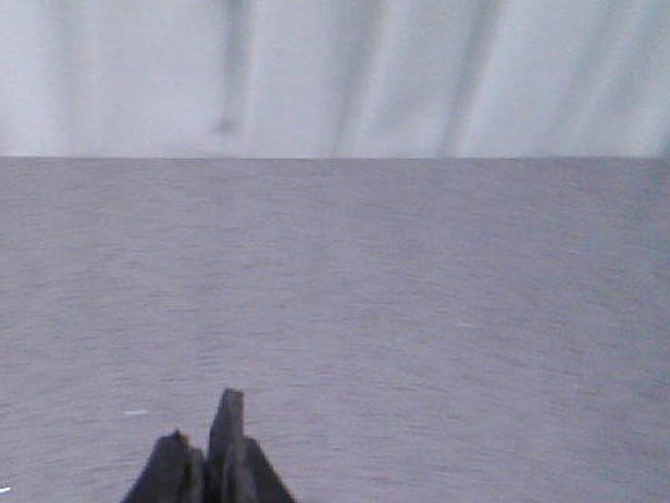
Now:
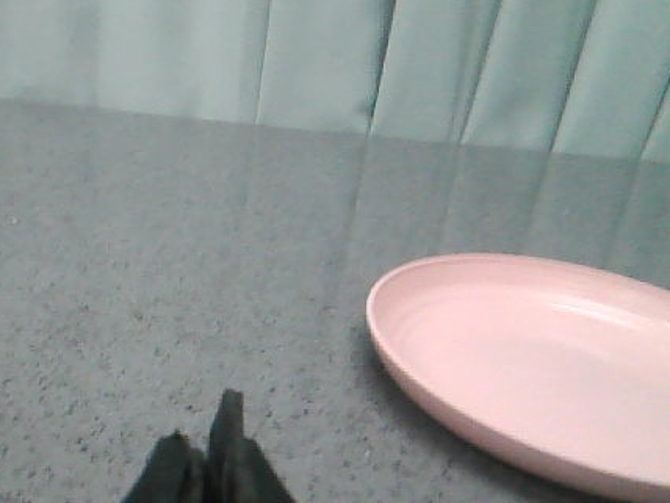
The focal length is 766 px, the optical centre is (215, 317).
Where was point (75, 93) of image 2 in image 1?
out of view
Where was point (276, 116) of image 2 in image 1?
[110, 143]
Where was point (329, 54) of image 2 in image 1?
[169, 67]
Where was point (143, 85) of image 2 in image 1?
out of view
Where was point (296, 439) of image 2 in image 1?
out of view
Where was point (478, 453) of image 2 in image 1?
out of view
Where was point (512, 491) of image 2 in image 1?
out of view
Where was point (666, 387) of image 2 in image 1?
out of view
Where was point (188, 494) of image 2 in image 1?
on the gripper
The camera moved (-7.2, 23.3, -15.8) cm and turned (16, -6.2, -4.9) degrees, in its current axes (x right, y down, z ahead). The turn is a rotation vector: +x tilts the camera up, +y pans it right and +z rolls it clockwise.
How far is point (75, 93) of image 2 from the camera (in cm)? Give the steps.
Same point in image 1: out of view, so can't triangulate
Depth by eye ≈ 76.0 cm
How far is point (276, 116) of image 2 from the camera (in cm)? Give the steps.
Same point in image 1: (110, 143)
Lens distortion: small
With the camera's turn undone = (110, 143) rotated by (-16, 6.2, 4.9) degrees = (201, 356)
Disparity in y = 356 - 116 = 240 px
Pixels from centre = 356 - 317 = 39 px
Depth = (focal length * move down - pixels from centre * move ahead) / disparity = (766 * 23.3 - 39 * (-15.8)) / 240 = (17847.8 - (-616.2)) / 240 = 18464 / 240 = 76.9 cm
